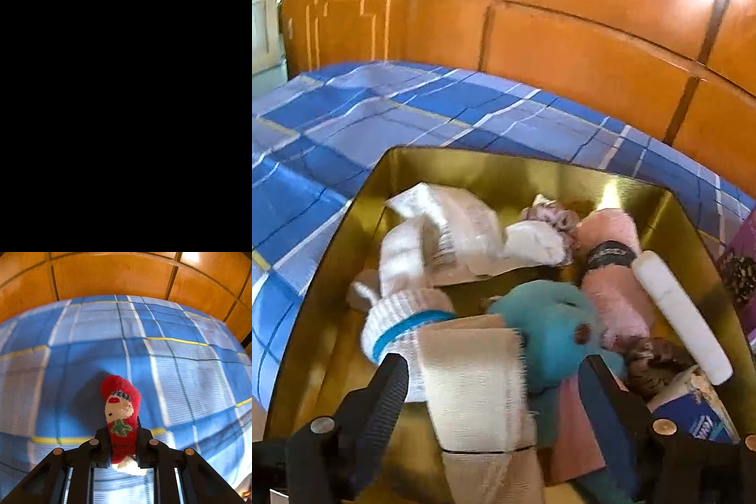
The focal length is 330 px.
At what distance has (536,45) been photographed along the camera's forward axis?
0.530 metres

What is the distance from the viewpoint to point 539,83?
579 millimetres

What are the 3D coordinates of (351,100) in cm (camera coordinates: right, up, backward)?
(-23.7, 24.3, -44.8)

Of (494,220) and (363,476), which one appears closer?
(363,476)

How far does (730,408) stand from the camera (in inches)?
6.76

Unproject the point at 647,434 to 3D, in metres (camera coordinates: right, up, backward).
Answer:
(0.036, -0.045, -0.069)

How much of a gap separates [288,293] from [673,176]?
47.9 cm

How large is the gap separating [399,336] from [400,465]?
3.08 inches

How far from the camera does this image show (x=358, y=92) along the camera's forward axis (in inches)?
18.56

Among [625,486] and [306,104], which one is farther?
[306,104]

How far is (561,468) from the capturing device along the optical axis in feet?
0.477

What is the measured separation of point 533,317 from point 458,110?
38.8 centimetres

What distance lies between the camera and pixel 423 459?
6.13 inches

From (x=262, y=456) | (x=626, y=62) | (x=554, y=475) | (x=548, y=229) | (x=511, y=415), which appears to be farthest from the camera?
(x=626, y=62)

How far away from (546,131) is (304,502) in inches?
18.28

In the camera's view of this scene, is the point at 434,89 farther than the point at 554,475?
Yes

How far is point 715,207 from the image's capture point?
15.50 inches

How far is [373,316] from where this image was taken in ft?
0.522

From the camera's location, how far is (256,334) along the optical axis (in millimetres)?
197

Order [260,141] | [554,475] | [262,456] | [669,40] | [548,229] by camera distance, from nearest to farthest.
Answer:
[262,456], [554,475], [548,229], [260,141], [669,40]

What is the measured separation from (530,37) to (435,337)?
0.590 metres

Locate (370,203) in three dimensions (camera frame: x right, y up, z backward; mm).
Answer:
(-103, 39, -244)

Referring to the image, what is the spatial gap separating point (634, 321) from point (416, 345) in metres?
0.141
